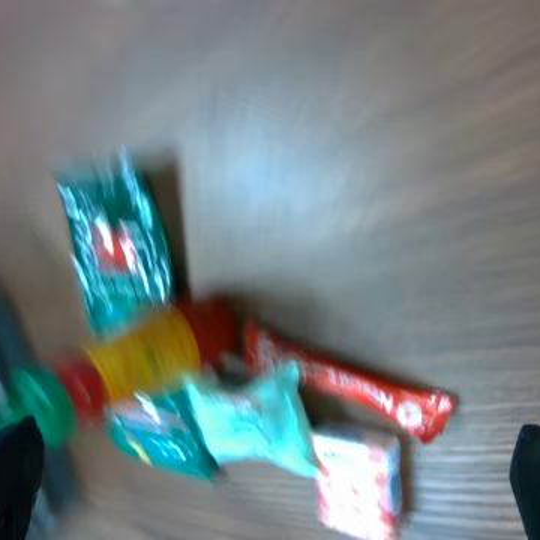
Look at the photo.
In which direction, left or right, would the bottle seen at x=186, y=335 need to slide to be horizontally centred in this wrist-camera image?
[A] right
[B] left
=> A
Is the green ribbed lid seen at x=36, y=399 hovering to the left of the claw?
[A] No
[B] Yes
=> B
